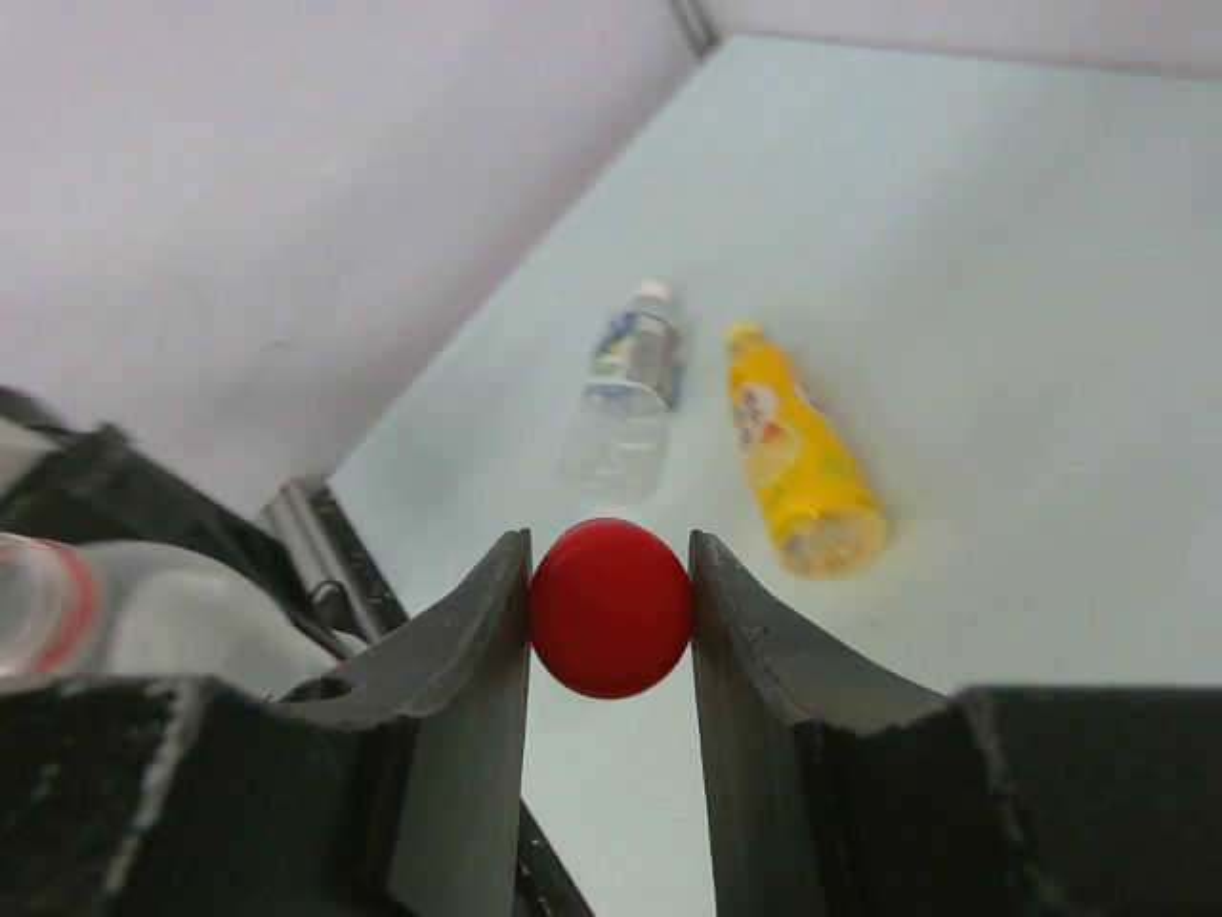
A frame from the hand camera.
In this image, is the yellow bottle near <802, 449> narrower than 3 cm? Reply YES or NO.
NO
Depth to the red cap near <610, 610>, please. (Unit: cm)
It's roughly 13.0 cm from the lens.
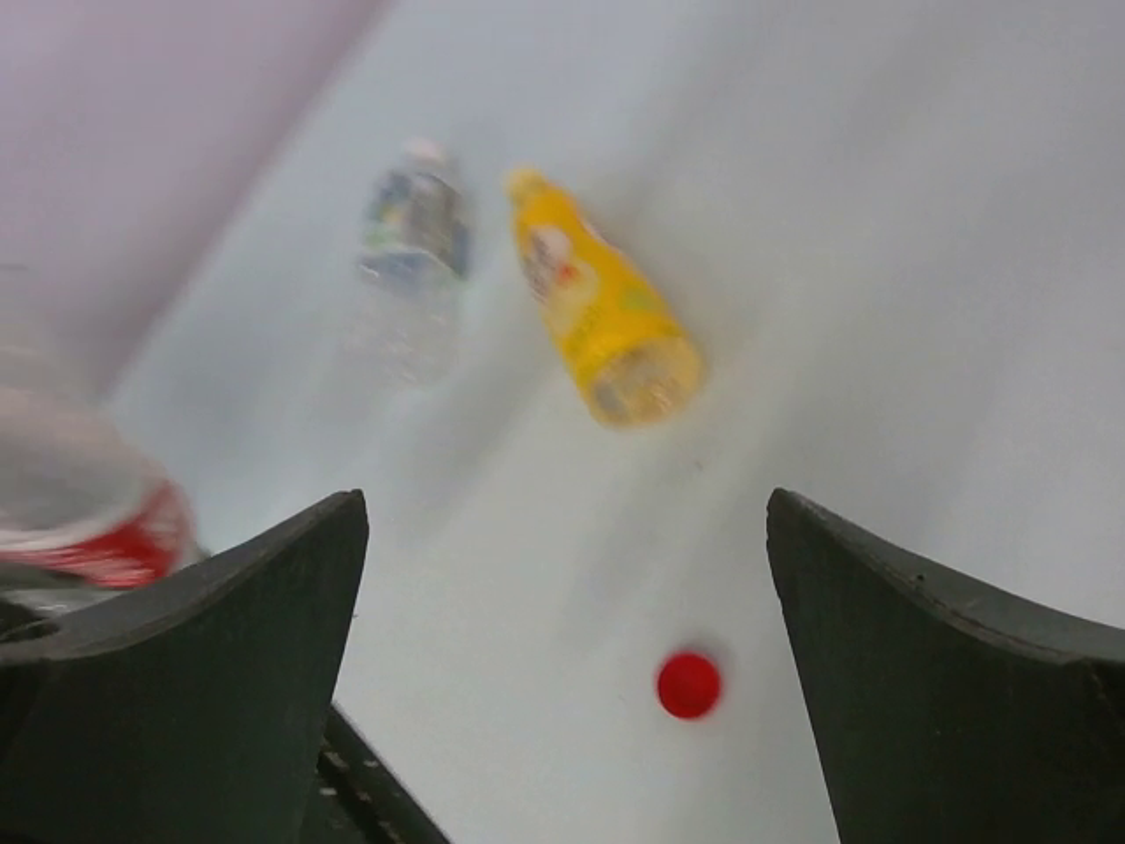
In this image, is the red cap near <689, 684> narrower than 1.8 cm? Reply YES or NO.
NO
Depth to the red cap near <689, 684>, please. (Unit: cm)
It's roughly 34.0 cm from the lens.
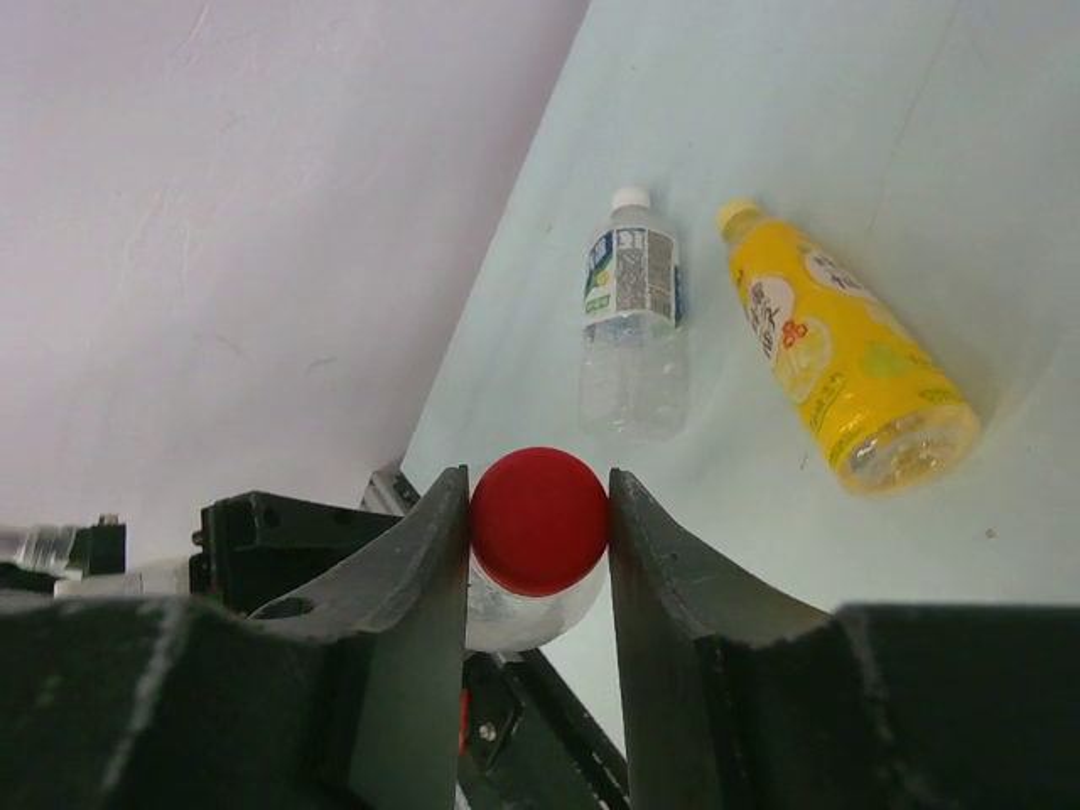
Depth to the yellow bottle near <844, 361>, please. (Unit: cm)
It's roughly 32.1 cm from the lens.
